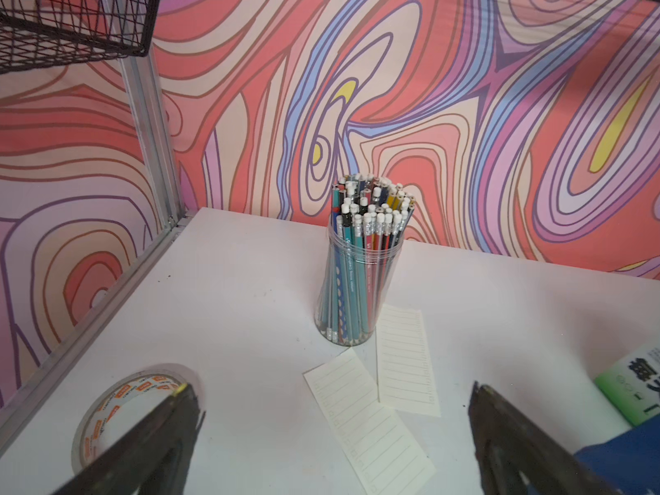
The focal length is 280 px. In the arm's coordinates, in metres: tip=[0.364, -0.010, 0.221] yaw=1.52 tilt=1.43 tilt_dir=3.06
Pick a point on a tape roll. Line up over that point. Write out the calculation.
Tape roll: pixel (133, 411)
Going straight down, the gripper lands: below the image
Gap right in the image ≈ -0.153 m
Gap up in the image ≈ 0.079 m
Image right, in the arm's axes = (cos(yaw), sin(yaw)) = (cos(1.52), sin(1.52)) = (0.051, 0.999)
Image up, in the arm's axes = (-sin(yaw), cos(yaw)) = (-0.999, 0.051)
Move = gap right × image right + gap up × image up = -0.153 × (0.051, 0.999) + 0.079 × (-0.999, 0.051) = (-0.087, -0.149) m
Target = tip + move = (0.364, -0.010) + (-0.087, -0.149) = (0.277, -0.159) m
Length of the move = √((-0.087)² + (-0.149)²) = 0.173 m
Already lined up (within 0.02 m)? 0.173 ≥ 0.02, so no
